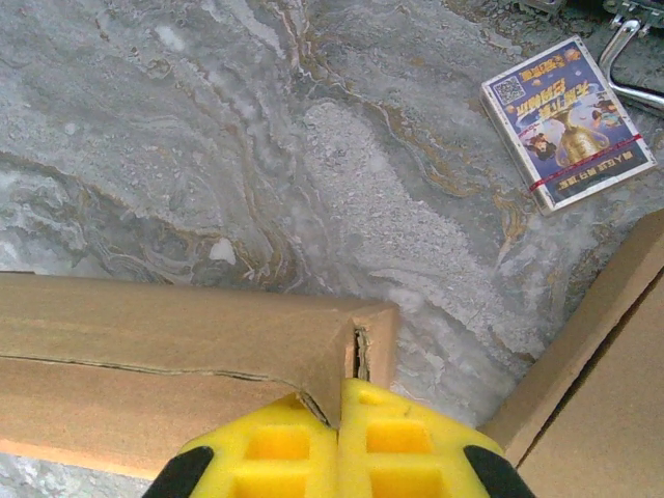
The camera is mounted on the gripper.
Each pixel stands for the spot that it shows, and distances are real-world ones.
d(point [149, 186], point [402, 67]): 20.8 centimetres
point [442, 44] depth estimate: 27.0 centimetres
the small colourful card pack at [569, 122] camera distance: 23.0 centimetres
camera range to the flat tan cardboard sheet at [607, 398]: 18.7 centimetres
